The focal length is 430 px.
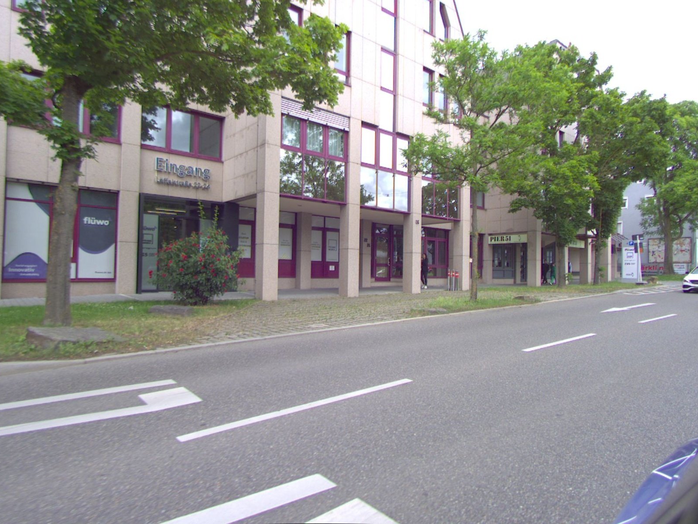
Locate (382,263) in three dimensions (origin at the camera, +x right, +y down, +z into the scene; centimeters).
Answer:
(178, 5, 2347)

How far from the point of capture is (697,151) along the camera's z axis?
3832cm

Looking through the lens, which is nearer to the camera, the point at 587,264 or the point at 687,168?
the point at 587,264

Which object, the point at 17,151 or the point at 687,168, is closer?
the point at 17,151

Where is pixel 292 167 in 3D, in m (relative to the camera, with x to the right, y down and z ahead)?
(-2.01, -3.18, 15.06)

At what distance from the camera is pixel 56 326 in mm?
6444

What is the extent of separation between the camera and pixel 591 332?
9.51 m

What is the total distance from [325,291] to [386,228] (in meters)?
9.48

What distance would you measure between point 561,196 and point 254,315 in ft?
62.7

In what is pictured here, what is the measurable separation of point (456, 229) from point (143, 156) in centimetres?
1463

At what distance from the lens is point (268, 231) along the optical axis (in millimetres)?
14290

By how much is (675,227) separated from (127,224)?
50530 millimetres

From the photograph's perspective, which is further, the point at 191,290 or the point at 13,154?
the point at 13,154

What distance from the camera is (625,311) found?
13.4m

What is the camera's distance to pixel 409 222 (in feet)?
63.5

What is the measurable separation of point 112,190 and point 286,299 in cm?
692

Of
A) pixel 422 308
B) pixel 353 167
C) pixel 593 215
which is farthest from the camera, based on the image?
pixel 593 215

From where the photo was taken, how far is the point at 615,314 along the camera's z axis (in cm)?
1295

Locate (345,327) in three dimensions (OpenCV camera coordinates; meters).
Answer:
(-0.10, 1.35, 9.29)

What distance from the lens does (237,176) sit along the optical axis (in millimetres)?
15722

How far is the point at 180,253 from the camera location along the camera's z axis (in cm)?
1132

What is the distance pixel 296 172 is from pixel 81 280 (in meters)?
7.99

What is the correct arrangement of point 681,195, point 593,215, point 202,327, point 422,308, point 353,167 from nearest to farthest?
point 202,327 → point 422,308 → point 353,167 → point 593,215 → point 681,195
